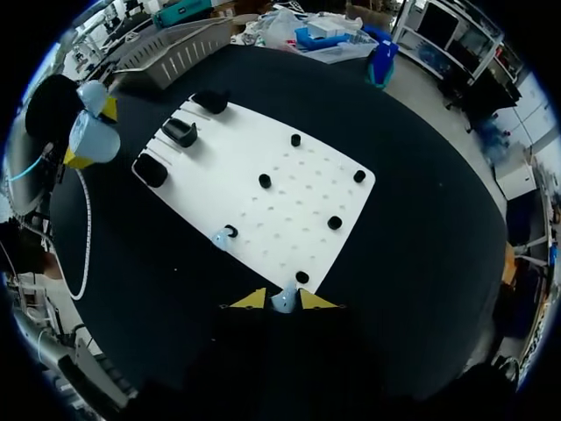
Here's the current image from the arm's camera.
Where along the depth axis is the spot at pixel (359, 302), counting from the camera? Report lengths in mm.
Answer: It's about 171 mm away.
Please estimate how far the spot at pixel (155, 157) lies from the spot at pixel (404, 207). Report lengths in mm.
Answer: ~334 mm
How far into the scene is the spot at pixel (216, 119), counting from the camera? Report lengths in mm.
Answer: Roughly 209 mm from the viewpoint.
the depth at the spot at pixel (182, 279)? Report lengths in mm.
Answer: Close to 177 mm.
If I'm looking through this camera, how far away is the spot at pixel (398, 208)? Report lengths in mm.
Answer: Roughly 191 mm.
